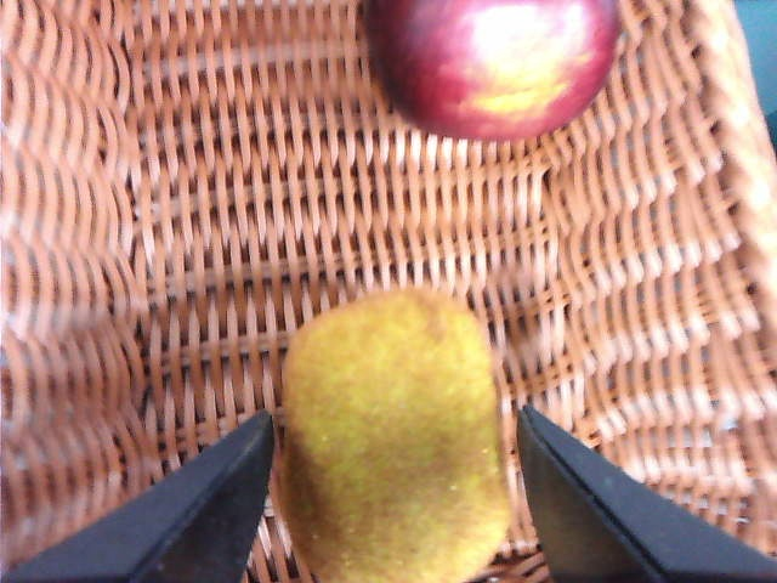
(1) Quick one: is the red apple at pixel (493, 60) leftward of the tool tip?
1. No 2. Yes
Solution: 1
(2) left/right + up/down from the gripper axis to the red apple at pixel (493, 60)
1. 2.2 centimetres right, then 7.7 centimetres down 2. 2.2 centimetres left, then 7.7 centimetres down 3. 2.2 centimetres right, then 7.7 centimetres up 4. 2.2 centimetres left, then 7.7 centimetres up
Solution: 3
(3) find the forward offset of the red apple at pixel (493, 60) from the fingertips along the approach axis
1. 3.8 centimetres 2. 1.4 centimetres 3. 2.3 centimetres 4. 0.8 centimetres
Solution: 1
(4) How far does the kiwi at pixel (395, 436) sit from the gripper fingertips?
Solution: 0.9 centimetres
